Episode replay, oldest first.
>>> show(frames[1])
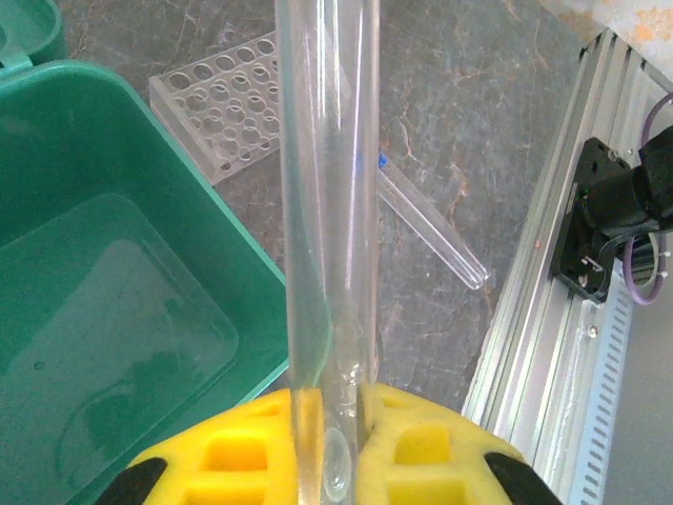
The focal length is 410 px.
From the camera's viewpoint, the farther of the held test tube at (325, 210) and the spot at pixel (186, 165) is the spot at pixel (186, 165).
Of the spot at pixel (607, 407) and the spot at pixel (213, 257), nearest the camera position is the spot at pixel (213, 257).
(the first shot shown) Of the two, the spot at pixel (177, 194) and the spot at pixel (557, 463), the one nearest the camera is the spot at pixel (177, 194).
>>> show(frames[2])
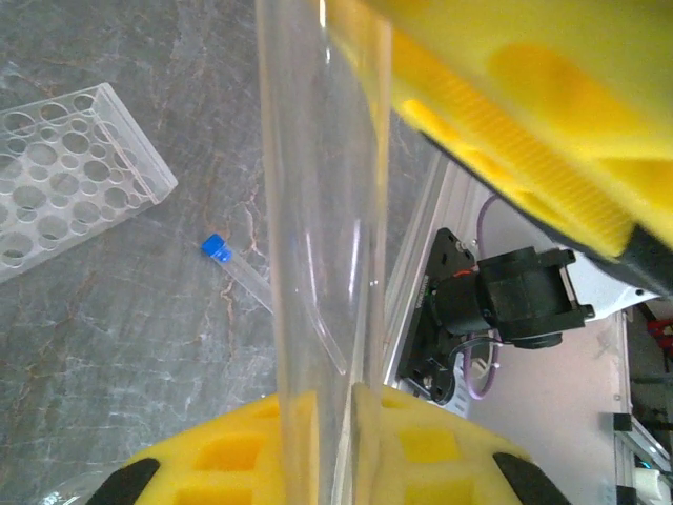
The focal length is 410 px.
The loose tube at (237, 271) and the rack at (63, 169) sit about 0.132 m from each other.
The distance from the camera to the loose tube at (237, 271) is 0.319 m.
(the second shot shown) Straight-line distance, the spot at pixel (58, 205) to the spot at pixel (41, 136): 0.041 m.
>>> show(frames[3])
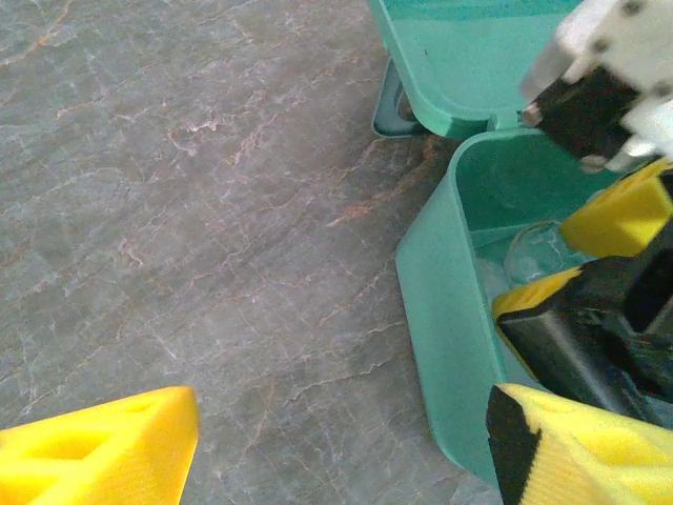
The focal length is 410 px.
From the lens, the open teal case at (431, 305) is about 0.213 m away.
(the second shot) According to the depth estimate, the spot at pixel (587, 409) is 0.654 m from the camera.
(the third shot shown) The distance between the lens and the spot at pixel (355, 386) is 0.262 m.
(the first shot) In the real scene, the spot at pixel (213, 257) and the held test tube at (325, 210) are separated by 0.182 m, point to point.
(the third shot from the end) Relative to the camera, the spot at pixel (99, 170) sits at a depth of 0.249 m.
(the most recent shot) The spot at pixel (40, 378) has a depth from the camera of 0.248 m.
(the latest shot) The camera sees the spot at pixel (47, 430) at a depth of 0.071 m.
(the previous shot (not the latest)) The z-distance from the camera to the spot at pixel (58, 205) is 0.233 m.
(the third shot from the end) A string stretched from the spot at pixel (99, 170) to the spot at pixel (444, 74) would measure 0.347 m.
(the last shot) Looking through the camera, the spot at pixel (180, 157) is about 0.296 m away.
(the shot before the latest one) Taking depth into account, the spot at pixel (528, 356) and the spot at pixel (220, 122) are 0.504 m apart.
